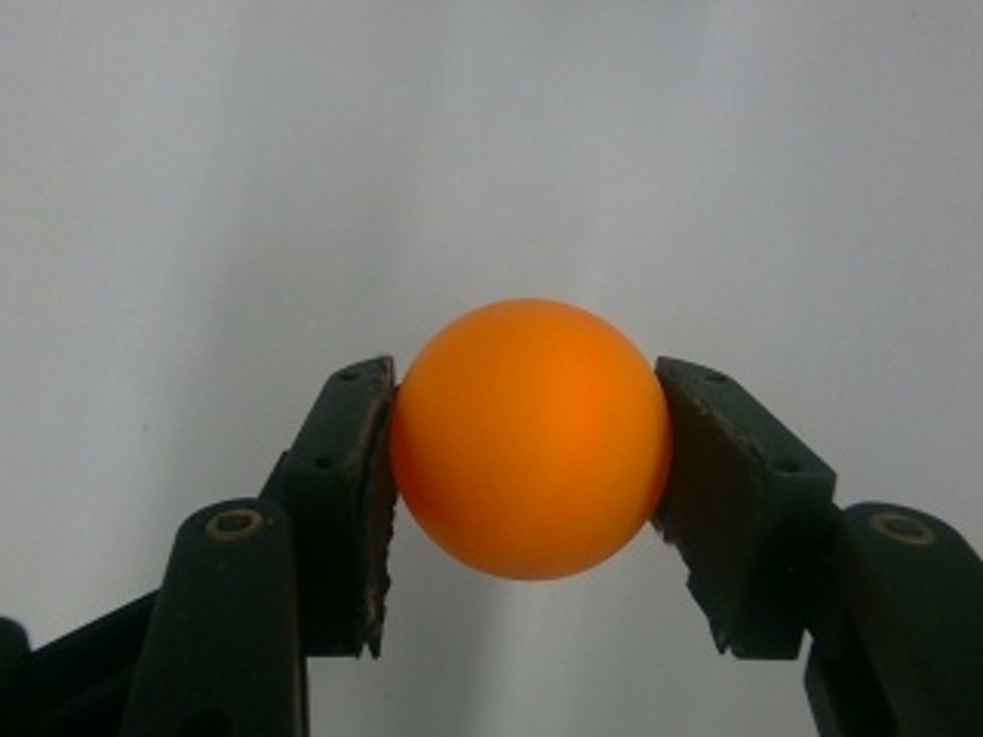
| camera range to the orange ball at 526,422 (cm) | 7.5 |
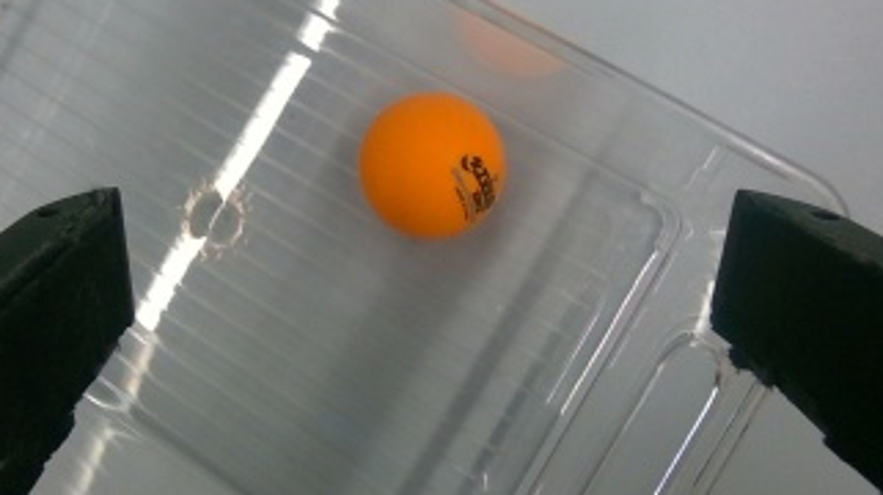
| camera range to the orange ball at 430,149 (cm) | 15.5 |
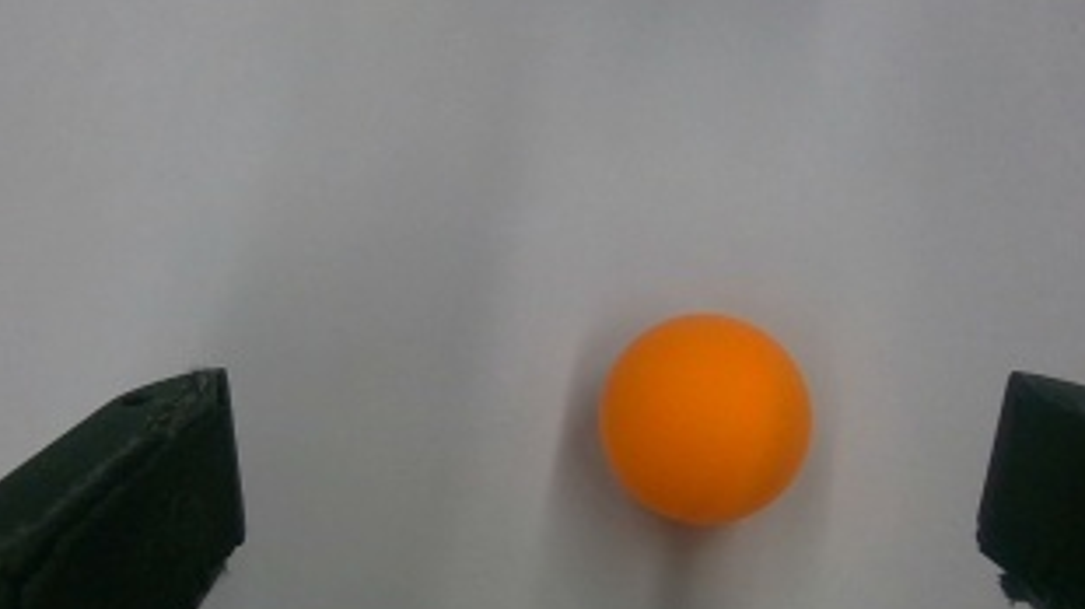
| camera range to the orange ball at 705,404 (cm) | 13.6 |
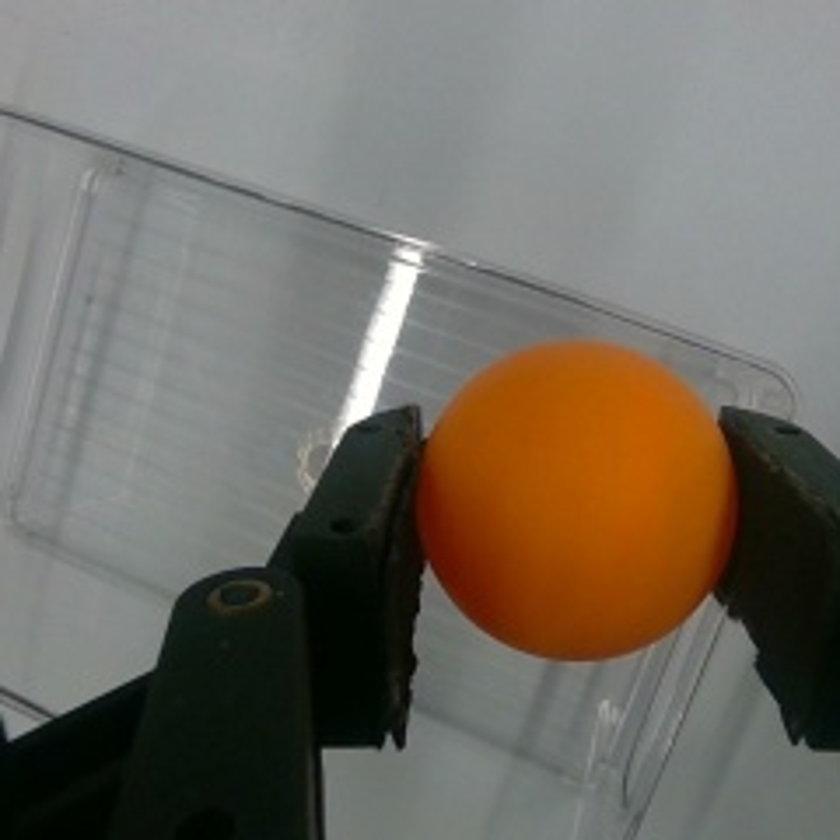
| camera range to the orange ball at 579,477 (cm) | 7.6 |
